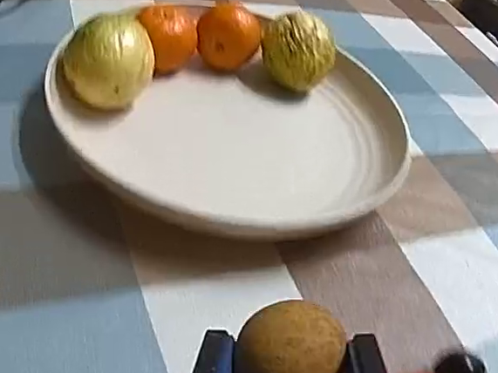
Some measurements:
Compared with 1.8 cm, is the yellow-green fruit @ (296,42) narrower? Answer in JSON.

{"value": false}

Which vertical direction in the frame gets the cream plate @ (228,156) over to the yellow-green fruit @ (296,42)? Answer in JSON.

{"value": "up"}

